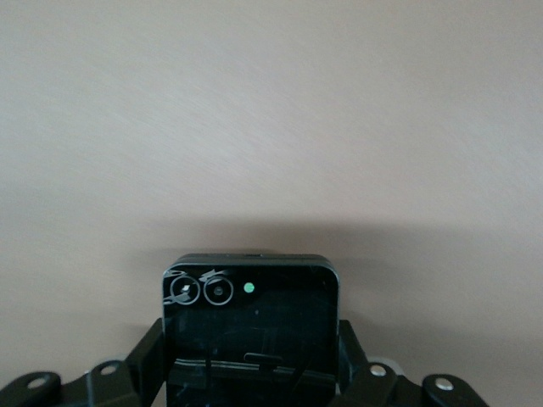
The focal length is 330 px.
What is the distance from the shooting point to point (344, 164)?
6.43 inches

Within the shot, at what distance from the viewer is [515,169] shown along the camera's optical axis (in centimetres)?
16.4

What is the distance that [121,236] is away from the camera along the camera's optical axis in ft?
0.542

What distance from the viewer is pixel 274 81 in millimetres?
160

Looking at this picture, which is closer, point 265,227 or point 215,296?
point 215,296

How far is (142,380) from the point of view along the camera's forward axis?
11.9cm

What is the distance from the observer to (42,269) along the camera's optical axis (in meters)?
0.166

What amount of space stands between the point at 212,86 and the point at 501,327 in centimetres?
19.2

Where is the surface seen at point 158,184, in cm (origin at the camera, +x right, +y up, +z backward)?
(-5.8, 1.1, -16.3)

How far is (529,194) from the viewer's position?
165 mm

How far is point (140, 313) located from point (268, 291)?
7.9 centimetres

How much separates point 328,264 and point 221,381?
6.5 cm

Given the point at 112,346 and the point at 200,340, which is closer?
the point at 200,340

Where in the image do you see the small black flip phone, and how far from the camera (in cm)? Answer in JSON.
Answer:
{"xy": [251, 327], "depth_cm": 13.2}

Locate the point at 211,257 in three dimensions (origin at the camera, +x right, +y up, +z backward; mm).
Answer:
(-27, -21, -140)

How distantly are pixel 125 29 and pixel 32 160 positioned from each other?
3.13 inches

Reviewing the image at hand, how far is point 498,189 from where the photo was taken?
16.5 centimetres
